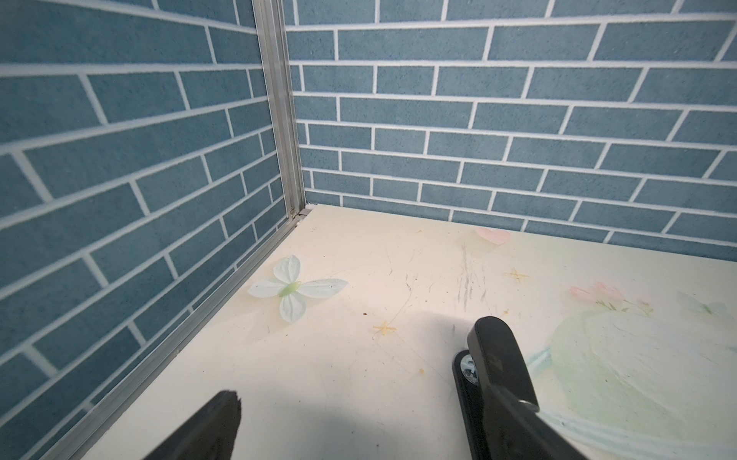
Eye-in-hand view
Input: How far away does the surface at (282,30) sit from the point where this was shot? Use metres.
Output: 0.39 metres.
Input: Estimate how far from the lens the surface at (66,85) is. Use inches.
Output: 8 inches.
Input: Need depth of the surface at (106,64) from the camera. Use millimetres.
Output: 221 millimetres.
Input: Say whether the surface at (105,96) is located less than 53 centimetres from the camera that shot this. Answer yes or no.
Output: Yes.
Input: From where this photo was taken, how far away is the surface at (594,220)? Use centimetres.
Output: 40 centimetres.
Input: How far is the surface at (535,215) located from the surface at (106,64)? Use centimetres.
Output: 55 centimetres.
